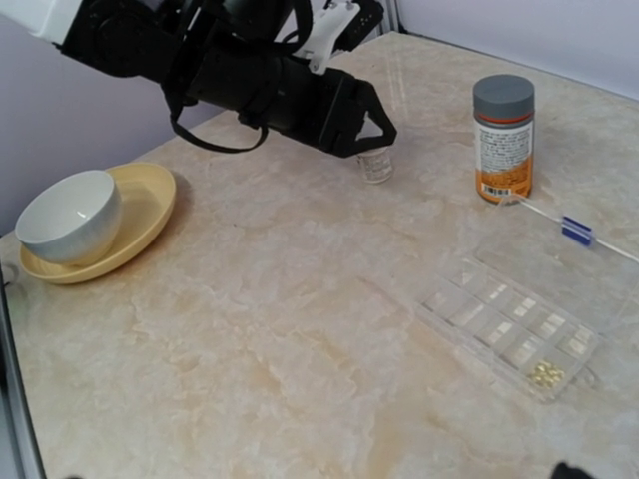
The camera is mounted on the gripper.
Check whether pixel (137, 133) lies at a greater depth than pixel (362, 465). Yes
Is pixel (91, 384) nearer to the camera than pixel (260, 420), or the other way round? Pixel (260, 420)
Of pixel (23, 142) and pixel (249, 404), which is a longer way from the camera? Pixel (23, 142)
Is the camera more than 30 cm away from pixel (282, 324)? Yes
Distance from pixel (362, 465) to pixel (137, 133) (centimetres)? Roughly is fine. 59 cm
